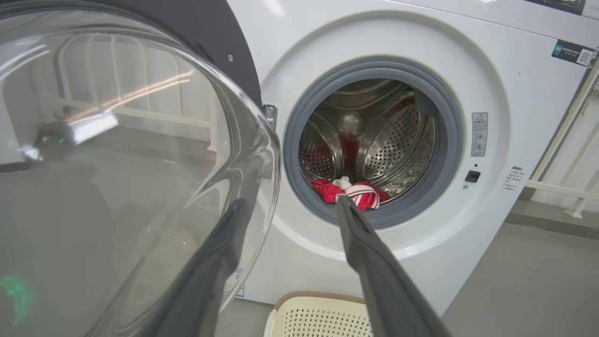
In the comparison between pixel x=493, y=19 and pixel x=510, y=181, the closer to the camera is pixel x=493, y=19.
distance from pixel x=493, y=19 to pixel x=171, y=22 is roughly 40.2 cm
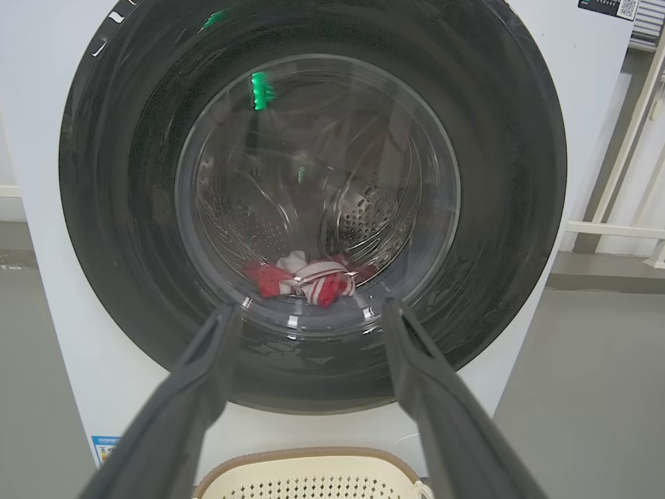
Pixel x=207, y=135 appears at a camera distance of 32.8 cm.
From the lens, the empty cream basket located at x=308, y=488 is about 46.3 cm away.
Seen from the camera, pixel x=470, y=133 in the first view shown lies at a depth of 37.5 cm.
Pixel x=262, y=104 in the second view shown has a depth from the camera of 32.9 cm.
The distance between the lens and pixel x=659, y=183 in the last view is 113.7 cm.
